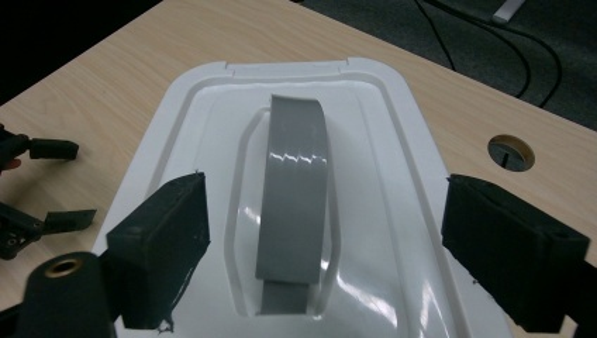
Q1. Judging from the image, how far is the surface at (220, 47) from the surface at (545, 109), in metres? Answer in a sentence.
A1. The actual distance between the surface at (220, 47) and the surface at (545, 109) is close to 1.293 m.

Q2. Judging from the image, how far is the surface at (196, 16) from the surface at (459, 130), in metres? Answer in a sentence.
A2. The actual distance between the surface at (196, 16) and the surface at (459, 130) is close to 0.416 m.

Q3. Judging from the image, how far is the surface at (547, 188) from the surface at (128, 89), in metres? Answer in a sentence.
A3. The actual distance between the surface at (547, 188) and the surface at (128, 89) is close to 0.510 m.

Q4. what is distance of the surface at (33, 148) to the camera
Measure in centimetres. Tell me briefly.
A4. The surface at (33, 148) is at a depth of 31.5 cm.

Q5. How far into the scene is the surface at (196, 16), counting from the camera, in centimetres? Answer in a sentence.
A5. From where the picture was taken, the surface at (196, 16) is about 47.5 cm away.

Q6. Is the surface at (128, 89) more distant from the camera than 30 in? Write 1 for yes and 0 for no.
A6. 0

